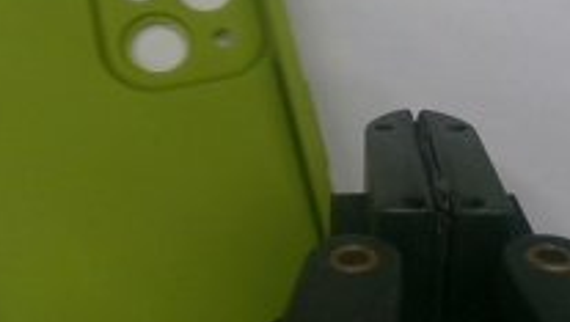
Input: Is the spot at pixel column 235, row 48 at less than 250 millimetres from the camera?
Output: yep
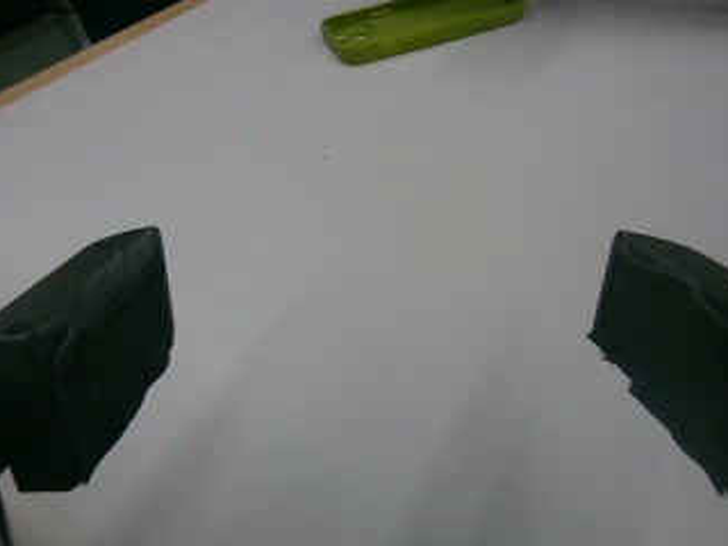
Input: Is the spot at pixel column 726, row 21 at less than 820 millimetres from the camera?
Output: yep
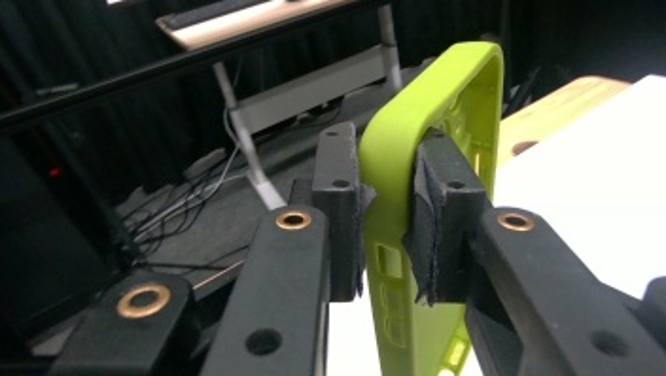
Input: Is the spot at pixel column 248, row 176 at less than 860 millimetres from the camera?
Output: nope
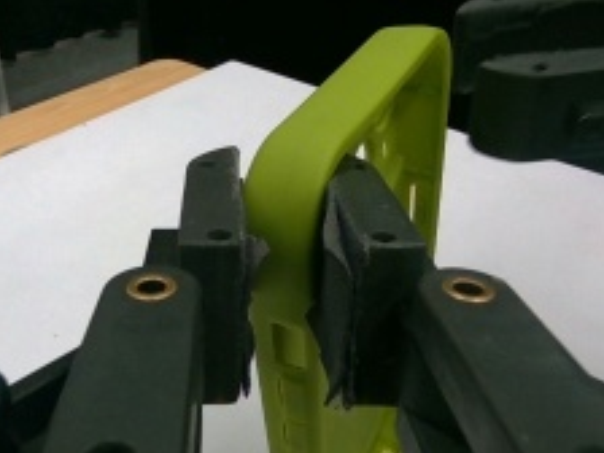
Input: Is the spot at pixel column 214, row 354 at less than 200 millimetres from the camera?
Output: yep
